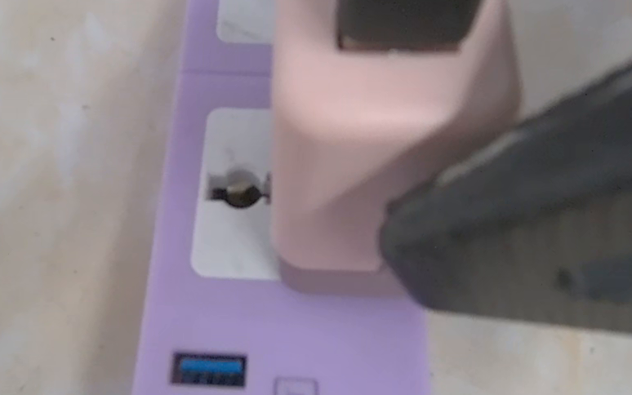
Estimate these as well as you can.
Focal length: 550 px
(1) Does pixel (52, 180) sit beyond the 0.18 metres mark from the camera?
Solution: Nope.
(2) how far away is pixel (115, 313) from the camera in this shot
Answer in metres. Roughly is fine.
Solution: About 0.11 metres.
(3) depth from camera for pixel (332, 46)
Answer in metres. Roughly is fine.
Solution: Maybe 0.06 metres.
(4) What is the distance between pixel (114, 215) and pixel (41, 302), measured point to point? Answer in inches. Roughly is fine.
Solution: It comes to 1 inch.
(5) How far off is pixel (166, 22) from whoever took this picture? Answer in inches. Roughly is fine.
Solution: 6 inches, roughly.
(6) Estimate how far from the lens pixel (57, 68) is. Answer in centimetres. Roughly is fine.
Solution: That's 13 centimetres.
